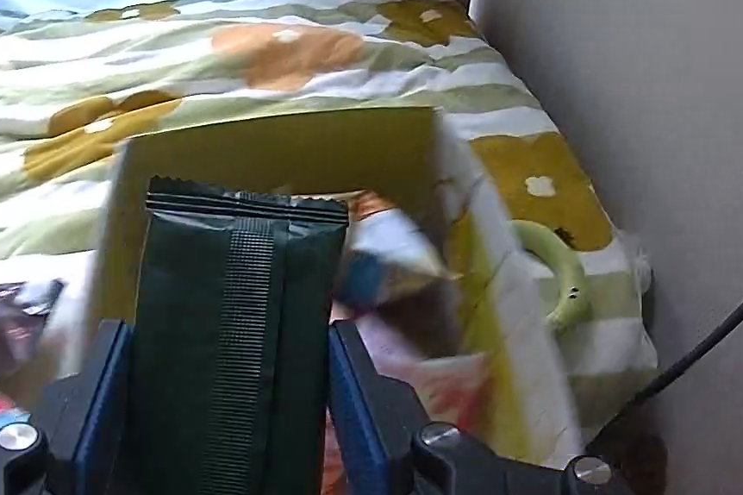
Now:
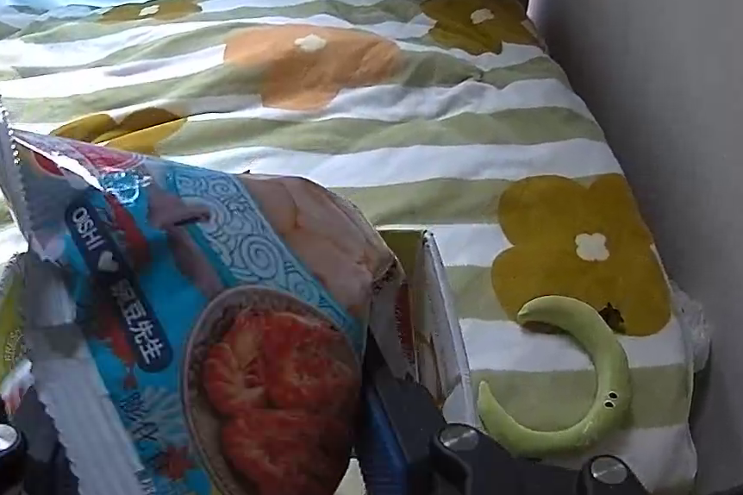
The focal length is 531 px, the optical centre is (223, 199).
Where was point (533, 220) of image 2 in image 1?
[488, 168]
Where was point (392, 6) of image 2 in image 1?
[351, 9]
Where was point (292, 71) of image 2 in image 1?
[273, 58]
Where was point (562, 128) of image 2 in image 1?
[506, 99]
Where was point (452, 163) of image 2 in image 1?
hidden
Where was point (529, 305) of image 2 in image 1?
hidden
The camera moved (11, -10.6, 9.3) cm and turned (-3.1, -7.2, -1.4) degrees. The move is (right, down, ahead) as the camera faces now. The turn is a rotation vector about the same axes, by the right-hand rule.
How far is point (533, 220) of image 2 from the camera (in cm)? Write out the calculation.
Match in image 1: (488, 168)
Lens distortion: too large to triangulate
Depth ≈ 61.3 cm
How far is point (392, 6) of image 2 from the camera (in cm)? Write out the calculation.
Match in image 1: (351, 9)
Lens distortion: too large to triangulate
Depth ≈ 104.0 cm
